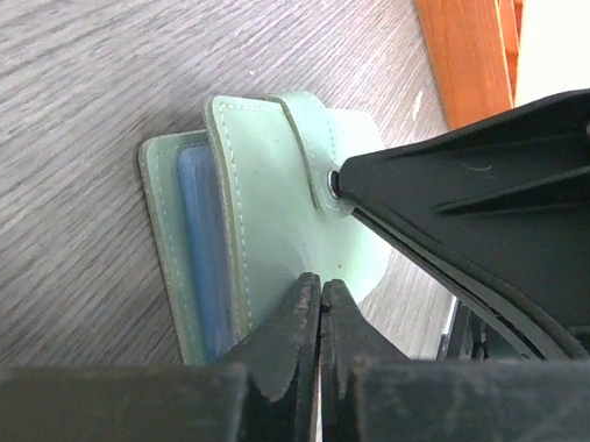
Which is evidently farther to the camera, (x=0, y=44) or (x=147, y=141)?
(x=147, y=141)

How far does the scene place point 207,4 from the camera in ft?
0.472

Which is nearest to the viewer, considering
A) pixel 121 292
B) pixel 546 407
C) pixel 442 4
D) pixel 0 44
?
pixel 546 407

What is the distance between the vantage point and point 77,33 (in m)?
0.108

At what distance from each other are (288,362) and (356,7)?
20.1cm

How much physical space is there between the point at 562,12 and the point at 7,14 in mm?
579

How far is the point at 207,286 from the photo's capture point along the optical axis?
129 millimetres

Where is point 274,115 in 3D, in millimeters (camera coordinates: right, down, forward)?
(-6, -30, 144)

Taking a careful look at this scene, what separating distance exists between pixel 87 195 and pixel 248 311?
0.046m

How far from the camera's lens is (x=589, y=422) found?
0.100 feet

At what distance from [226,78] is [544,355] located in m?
0.113

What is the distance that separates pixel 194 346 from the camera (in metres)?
0.130

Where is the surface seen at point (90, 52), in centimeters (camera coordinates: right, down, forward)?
(-4.3, -3.6, 11.0)

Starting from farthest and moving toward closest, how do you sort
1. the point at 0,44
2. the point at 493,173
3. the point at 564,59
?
the point at 564,59 > the point at 493,173 > the point at 0,44

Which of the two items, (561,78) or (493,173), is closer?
(493,173)

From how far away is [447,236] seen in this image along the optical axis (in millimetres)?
134

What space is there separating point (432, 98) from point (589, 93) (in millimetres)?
236

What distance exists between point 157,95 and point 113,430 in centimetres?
10.6

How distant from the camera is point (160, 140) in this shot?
0.401 ft

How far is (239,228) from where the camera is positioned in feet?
0.408

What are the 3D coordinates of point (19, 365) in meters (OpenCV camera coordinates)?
(-0.051, 0.027, 0.096)

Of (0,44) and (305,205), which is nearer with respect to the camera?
(0,44)

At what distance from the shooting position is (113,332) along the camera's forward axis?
0.369ft
